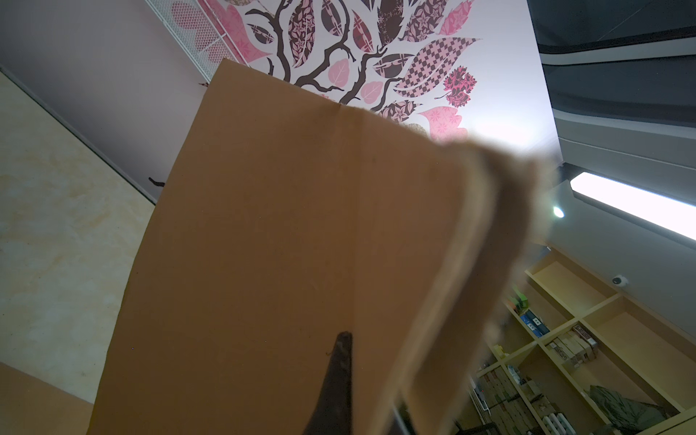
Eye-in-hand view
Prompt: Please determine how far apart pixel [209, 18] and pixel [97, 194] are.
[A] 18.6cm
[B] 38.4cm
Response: [B]

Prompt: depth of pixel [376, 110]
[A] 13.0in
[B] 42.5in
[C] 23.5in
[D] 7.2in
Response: [C]

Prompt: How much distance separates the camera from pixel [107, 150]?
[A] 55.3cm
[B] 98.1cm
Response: [A]

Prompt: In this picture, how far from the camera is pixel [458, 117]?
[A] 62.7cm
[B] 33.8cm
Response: [A]

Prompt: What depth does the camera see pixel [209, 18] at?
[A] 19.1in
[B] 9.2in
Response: [A]

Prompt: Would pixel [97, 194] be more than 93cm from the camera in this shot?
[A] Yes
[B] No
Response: [B]

